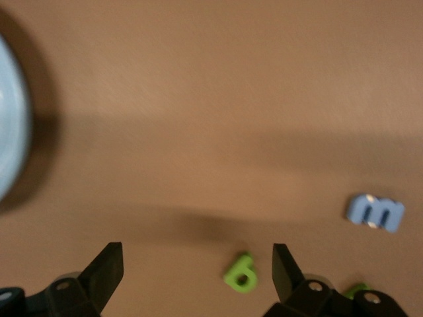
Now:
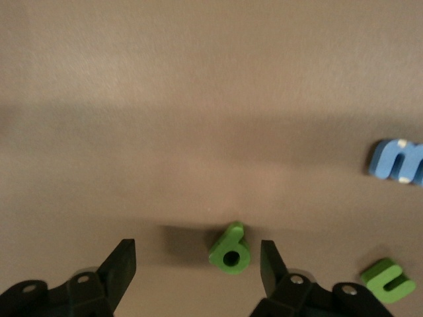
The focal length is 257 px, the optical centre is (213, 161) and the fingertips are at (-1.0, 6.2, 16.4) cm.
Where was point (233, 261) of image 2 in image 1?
[243, 283]
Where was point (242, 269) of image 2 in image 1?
[252, 289]
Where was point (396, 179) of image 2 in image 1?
[367, 224]
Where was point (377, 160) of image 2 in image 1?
[352, 209]
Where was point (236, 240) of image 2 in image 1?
[246, 265]
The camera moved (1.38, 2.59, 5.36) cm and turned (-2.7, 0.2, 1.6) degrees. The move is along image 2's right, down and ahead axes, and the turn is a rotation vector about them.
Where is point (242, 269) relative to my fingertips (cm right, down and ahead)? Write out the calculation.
Match in image 1: (252, 289)
Lens distortion: small, but the point shifts too little to triangulate reliably
Estimated depth ≈ 16.8 cm
Right of the camera = (x - centre x) · depth / focal length = (242 - 213) · 16.8 / 257 = 1.9 cm
Down from the camera = (y - centre y) · depth / focal length = (269 - 161) · 16.8 / 257 = 7.1 cm
From the fingertips = (right, down, depth) - fingertips = (1.9, 7.1, 16.8) - (-1.0, 6.2, 16.4) = (2.9, 0.9, 0.4) cm
Between the fingers? maybe
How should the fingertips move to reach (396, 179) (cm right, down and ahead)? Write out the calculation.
Match in image 1: (367, 224)
Lens distortion: small
Without the rotation = (367, 224) rotated by (2.7, -0.2, -1.6) degrees = (366, 207)
Disparity in x = 366 - 396 = -30 px
Pixels from centre = 366 - 213 = 153 px
Depth = (focal length · move right - pixels from centre · move ahead) / disparity = (257 · 1.38 - 153 · 5.36) / (-30) = (354.66 - 820.08) / (-30) = -465.42 / (-30) = 15.5 cm
Right of the camera ≈ 11.2 cm
Down from the camera ≈ 1.1 cm
From the fingertips = (right, down, depth) - fingertips = (11.2, 1.1, 15.5) - (-1.0, 6.2, 16.4) = (12.2, -5.1, -0.9) cm
Between the fingers? no
